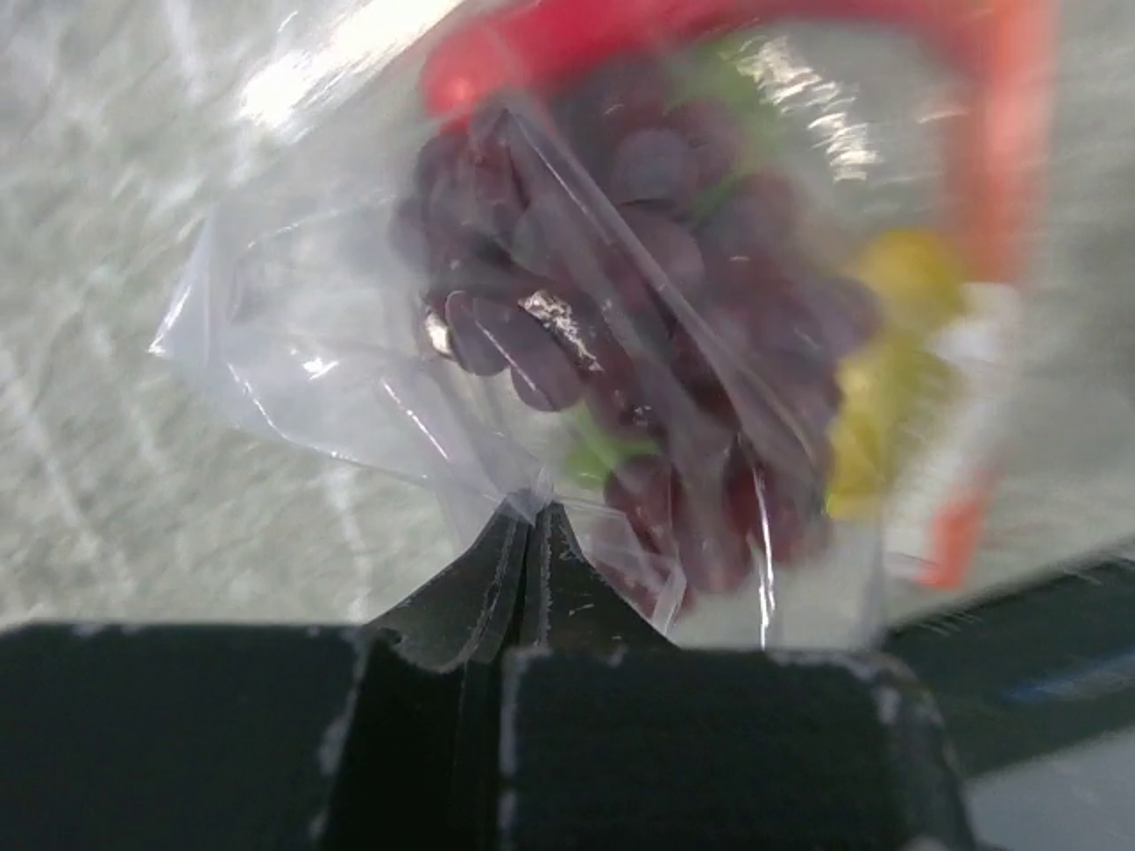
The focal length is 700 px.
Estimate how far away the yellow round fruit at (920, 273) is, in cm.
24.1
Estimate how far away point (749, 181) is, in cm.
20.5
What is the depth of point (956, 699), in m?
0.331
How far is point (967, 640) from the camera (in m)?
0.314
